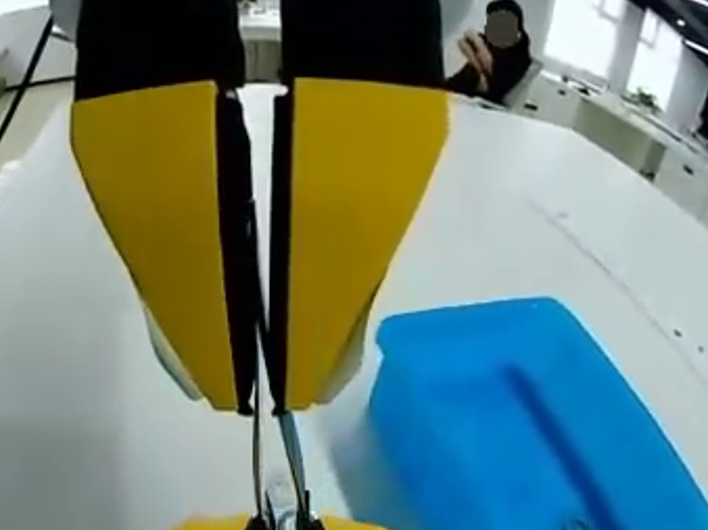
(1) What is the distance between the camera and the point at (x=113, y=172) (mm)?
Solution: That's 53 mm.
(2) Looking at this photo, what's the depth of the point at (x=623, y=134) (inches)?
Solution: 98.8 in, roughly.
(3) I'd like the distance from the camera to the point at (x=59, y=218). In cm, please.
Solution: Maybe 30.3 cm.
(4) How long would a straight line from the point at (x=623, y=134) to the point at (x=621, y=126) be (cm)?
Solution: About 5.8 cm apart.
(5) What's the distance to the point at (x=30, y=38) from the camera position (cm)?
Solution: The camera is 298.9 cm from the point at (x=30, y=38).
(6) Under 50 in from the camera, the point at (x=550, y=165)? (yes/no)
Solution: yes
